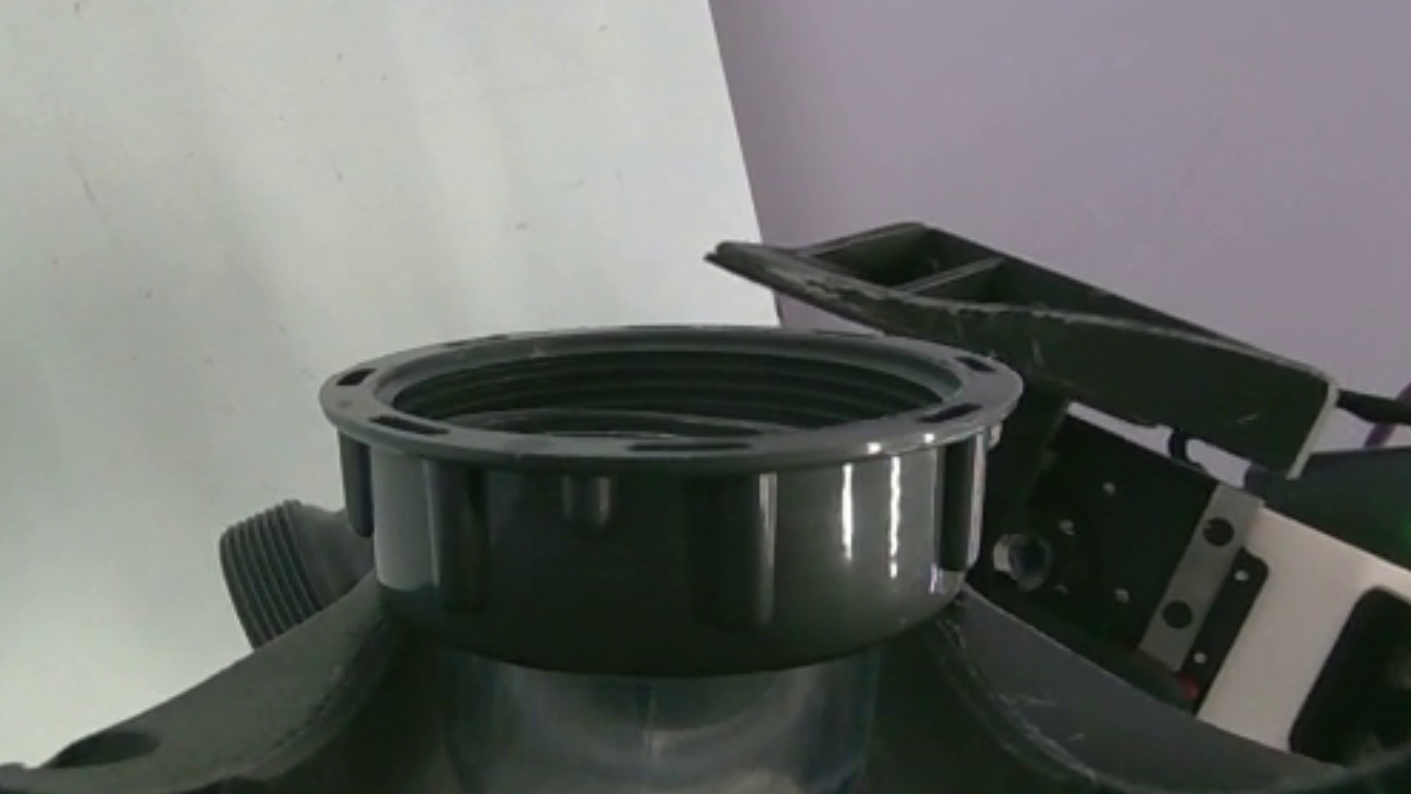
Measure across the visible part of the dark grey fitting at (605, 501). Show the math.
True span ≈ 6.0 cm
Opposite edges: (347, 501), (981, 501)
Apparent span = 981 − 347 = 634 px
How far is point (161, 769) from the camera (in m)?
0.07
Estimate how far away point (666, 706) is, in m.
0.10
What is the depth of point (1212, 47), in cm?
69.2
